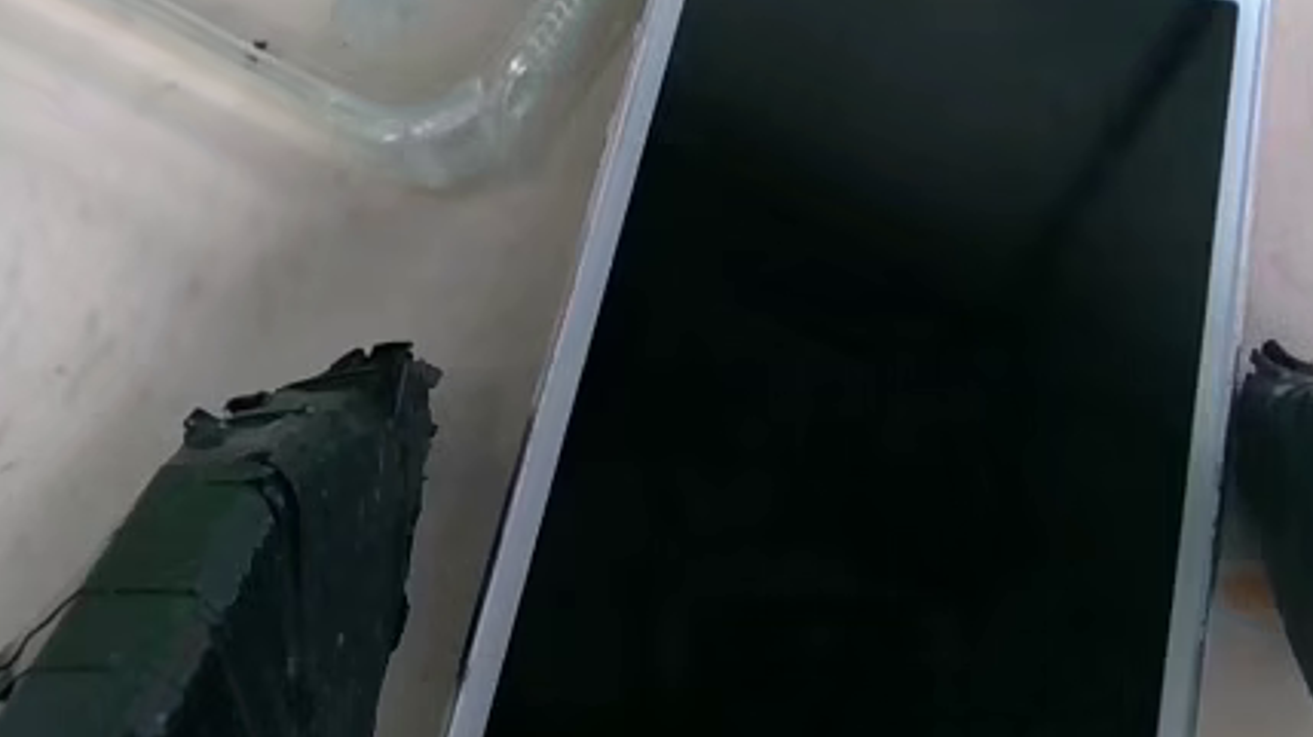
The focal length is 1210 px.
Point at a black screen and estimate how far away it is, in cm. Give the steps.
Location: (876, 438)
Endpoints: (582, 381), (1176, 530)
Apparent size = sqrt((1176 - 582)**2 + (530 - 381)**2) = 612 px
Actual size ~ 4.8 cm
Depth = focal length * actual size / apparent size = 1210 * 4.8 / 612 = 9.5 cm
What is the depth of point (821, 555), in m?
0.093
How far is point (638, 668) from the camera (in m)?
0.091
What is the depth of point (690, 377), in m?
0.098
